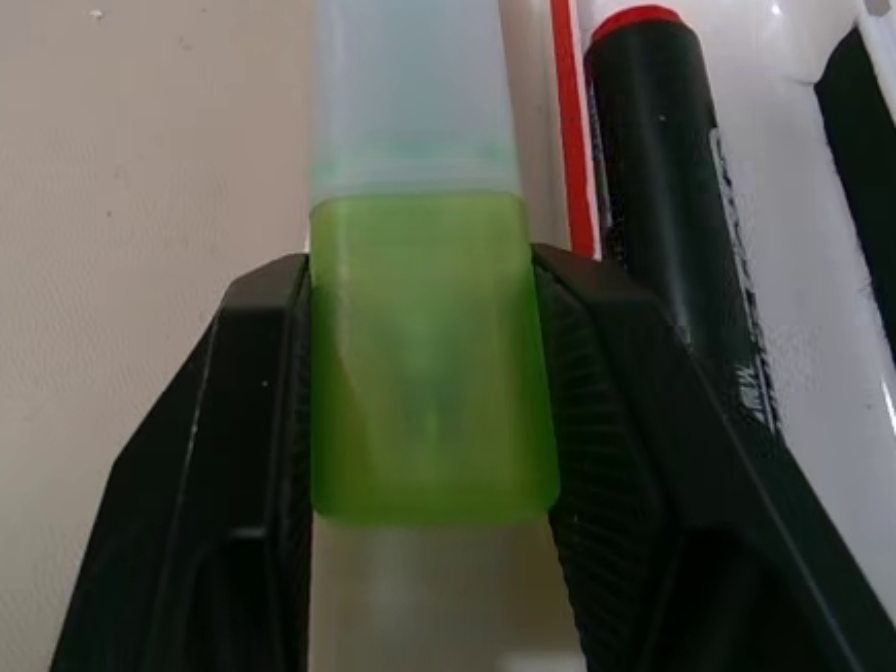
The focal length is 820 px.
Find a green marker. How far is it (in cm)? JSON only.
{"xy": [431, 421], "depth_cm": 8.0}
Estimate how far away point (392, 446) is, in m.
0.080
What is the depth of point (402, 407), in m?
0.081
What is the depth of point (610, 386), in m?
0.066
